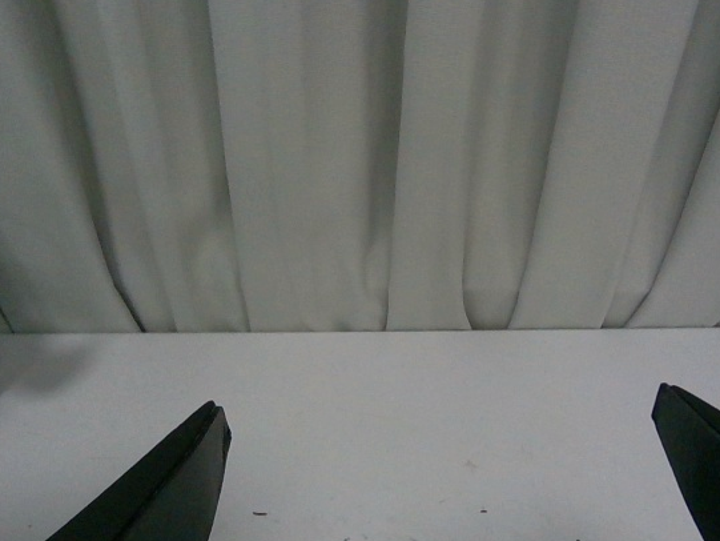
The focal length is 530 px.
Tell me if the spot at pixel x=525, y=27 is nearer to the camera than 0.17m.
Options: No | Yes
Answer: No
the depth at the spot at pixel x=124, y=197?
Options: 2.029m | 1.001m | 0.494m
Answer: 0.494m
